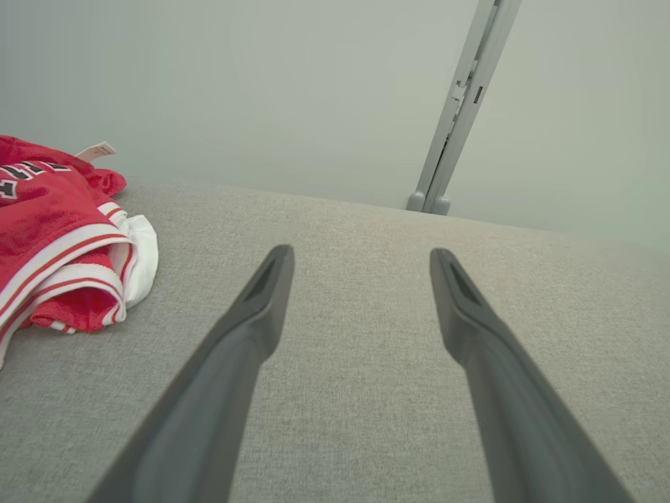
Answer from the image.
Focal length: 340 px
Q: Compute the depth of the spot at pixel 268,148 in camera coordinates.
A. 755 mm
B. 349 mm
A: A.
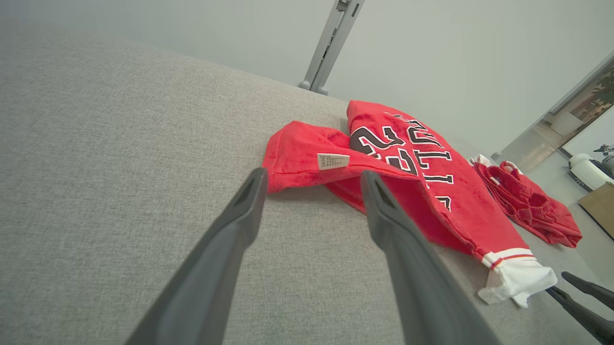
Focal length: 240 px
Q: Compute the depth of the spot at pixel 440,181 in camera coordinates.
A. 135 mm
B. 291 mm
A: B.
